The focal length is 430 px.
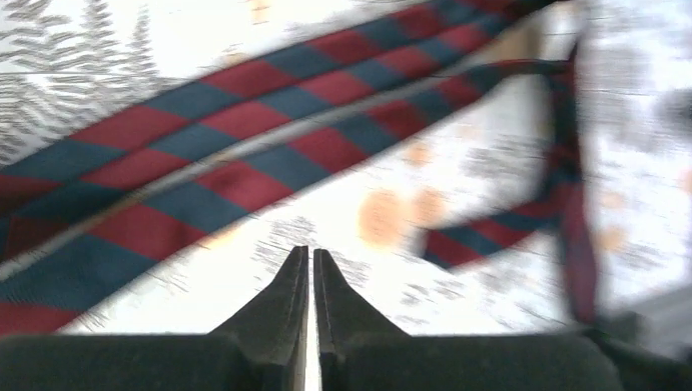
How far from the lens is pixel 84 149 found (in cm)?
17.8

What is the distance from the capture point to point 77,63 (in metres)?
0.179

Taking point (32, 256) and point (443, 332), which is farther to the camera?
point (443, 332)

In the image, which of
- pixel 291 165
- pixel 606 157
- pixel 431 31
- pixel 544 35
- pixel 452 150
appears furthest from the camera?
pixel 606 157

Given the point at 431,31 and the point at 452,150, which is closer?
the point at 431,31

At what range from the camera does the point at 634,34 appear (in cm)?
43.5

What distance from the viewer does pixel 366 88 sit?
0.259 meters

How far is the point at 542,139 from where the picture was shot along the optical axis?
1.194 ft

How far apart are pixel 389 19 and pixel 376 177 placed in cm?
9.6

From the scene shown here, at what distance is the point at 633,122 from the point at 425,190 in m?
0.285

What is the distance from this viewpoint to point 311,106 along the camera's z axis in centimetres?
23.9

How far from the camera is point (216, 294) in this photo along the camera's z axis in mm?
220

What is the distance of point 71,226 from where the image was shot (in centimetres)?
17.8

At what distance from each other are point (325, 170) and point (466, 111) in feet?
0.409

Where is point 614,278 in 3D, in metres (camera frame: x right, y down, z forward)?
(0.270, 0.084, 0.446)

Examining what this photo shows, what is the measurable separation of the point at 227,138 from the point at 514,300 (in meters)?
0.270

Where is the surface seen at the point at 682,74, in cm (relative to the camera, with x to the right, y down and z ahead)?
(36.9, -13.3, 49.6)

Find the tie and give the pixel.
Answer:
(192,154)
